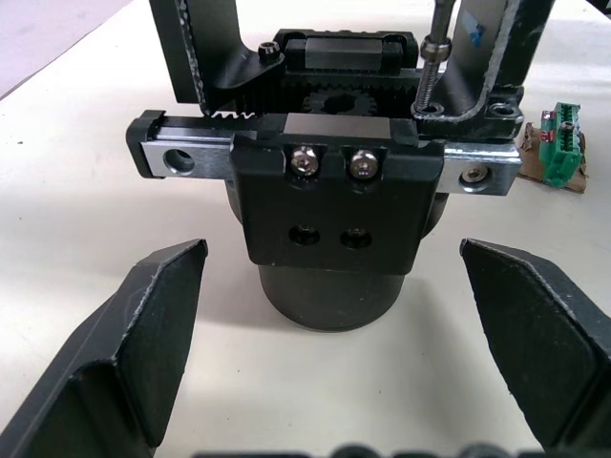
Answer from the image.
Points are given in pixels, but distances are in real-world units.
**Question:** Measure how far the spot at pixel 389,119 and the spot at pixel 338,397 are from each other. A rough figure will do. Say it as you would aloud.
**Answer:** three inches

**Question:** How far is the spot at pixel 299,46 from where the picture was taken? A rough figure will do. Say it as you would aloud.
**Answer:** four inches

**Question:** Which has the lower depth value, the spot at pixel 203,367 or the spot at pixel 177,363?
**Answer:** the spot at pixel 177,363

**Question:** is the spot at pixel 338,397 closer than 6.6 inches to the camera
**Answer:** yes

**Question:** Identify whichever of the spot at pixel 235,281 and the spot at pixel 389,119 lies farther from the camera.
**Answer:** the spot at pixel 235,281

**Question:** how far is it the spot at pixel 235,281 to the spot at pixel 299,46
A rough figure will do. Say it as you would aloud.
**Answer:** three inches

